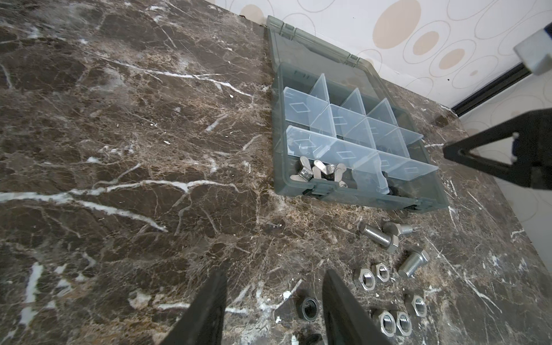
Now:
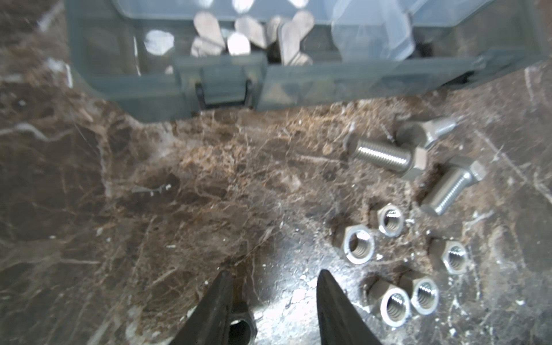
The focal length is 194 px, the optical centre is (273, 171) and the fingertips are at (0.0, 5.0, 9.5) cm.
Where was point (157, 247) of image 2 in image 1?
[273, 253]
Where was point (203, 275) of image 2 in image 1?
[291, 275]
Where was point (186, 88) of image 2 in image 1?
[310, 187]
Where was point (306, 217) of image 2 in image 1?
[340, 259]
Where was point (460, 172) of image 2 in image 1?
[417, 255]
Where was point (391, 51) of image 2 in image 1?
[380, 189]
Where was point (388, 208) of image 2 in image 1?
[381, 265]
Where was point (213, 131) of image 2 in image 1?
[300, 204]
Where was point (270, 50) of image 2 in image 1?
[328, 176]
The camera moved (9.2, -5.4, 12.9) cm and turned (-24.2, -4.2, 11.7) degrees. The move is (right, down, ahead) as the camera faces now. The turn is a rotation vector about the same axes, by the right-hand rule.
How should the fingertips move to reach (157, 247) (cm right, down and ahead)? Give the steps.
Same point in image 1: (273, 253)
Lens distortion: small
Corrected for the turn = (273, 253) rotated by (24.2, 4.2, -11.7) degrees = (294, 164)
Shift in x = 294 - 157 = 137 px
Pixels from centre = 294 - 273 = 21 px
Depth = (focal length · move right - pixels from centre · move ahead) / shift = (194 · 9.2 - 21 · 12.9) / 137 = (1784.8 - 270.9) / 137 = 1513.9 / 137 = 11.1 cm
Right of the camera ≈ -6.7 cm
Down from the camera ≈ 4.0 cm
Offset = (right, down, depth) - fingertips = (-6.7, 4.0, 11.1) - (0.0, 5.0, 9.5) = (-6.7, -1.0, 1.6) cm
Is that point where the fingertips would close? no
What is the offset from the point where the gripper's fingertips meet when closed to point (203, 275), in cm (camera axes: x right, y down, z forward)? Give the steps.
Same point in image 1: (291, 275)
Lens distortion: small
Corrected for the turn = (291, 275) rotated by (24.2, 4.2, -11.7) degrees = (314, 179)
Shift in x = 314 - 203 = 111 px
Pixels from centre = 314 - 273 = 41 px
Depth = (focal length · move right - pixels from centre · move ahead) / shift = (194 · 9.2 - 41 · 12.9) / 111 = (1784.8 - 528.9) / 111 = 1255.9 / 111 = 11.3 cm
Right of the camera ≈ -4.1 cm
Down from the camera ≈ 5.7 cm
Offset = (right, down, depth) - fingertips = (-4.1, 5.7, 11.3) - (0.0, 5.0, 9.5) = (-4.1, 0.7, 1.8) cm
Is that point where the fingertips would close? maybe
